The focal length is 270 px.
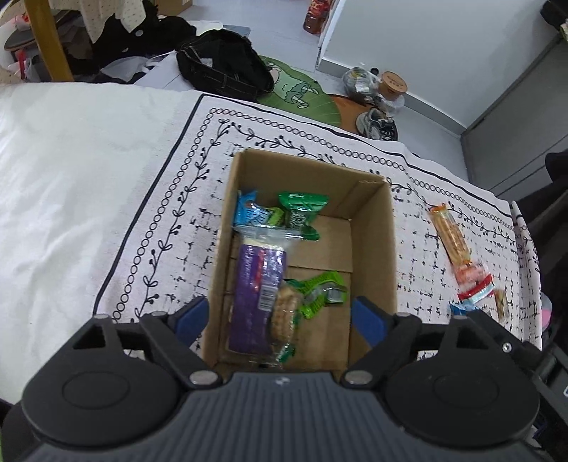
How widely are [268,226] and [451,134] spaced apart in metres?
1.421

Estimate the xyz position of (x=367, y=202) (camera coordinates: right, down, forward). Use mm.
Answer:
(93, -38, 276)

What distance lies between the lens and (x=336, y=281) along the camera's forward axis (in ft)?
0.926

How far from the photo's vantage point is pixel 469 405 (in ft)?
0.133

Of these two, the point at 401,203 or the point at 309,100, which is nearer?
the point at 401,203

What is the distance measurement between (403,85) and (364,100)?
0.678 ft

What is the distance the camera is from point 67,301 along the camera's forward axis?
0.220 metres

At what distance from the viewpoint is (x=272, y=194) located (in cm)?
28.0

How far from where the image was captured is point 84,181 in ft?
0.903

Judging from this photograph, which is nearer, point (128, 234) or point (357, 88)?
point (128, 234)

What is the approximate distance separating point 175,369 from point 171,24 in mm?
1382

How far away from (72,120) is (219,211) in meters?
0.316

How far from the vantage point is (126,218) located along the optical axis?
27.5 cm

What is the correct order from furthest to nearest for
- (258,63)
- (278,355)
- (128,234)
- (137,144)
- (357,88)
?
(357,88) > (258,63) > (137,144) > (128,234) > (278,355)

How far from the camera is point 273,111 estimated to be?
37.6cm

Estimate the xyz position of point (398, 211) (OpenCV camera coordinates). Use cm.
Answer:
(16.2, -3.7, 34.2)

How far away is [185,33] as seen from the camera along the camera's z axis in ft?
2.887

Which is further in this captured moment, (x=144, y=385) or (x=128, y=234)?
(x=128, y=234)

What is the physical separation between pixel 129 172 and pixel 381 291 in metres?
0.326

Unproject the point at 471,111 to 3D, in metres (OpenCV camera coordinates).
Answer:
(0.999, -0.669, 1.005)

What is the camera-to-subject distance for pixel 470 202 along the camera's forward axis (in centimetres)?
37.8

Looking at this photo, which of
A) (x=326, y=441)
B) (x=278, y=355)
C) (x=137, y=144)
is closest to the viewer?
(x=326, y=441)

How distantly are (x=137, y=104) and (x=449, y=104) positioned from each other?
138.6 cm
